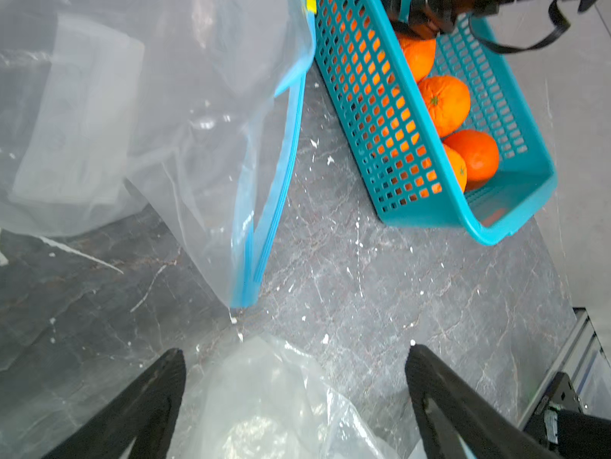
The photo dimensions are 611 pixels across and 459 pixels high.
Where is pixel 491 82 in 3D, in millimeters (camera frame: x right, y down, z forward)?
(247, -184, 343)

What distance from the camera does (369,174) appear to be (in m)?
0.281

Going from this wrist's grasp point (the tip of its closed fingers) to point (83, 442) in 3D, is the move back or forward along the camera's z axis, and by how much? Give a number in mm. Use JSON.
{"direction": "back", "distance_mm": 39}

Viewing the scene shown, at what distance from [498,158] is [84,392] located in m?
0.478

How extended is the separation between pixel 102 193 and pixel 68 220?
2.4 centimetres

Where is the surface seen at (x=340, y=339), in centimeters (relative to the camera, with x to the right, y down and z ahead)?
(3.2, 9.2, 23.7)

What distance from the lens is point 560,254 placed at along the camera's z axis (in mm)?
570

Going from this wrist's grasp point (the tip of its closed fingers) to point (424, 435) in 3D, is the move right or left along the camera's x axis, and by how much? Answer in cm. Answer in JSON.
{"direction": "right", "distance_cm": 4.3}

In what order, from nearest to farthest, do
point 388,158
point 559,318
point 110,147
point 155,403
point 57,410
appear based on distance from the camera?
point 155,403 → point 57,410 → point 110,147 → point 388,158 → point 559,318

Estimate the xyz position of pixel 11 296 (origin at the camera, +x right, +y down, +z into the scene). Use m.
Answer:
(-0.160, 0.034, 0.135)

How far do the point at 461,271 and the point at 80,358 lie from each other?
403mm

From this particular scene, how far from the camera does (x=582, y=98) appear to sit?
499 mm

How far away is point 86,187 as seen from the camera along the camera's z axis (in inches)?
6.38

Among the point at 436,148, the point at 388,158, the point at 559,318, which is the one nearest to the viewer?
the point at 436,148

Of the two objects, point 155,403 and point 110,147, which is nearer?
point 155,403

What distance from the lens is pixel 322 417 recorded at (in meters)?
0.212

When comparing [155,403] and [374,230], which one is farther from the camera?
[374,230]

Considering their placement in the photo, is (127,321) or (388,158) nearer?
(127,321)

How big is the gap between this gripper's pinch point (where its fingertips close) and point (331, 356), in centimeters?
14.4

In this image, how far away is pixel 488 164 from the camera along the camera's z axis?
31.8 centimetres

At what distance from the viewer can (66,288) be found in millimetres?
148

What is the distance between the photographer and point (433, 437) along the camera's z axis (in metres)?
0.085

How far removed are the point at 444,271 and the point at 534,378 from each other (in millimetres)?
218

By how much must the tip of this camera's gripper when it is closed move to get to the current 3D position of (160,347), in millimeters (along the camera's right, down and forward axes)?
(-90, 25, 68)

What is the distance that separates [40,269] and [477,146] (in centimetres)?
41.9

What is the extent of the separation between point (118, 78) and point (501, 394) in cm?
51.7

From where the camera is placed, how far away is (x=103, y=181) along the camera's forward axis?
6.61 inches
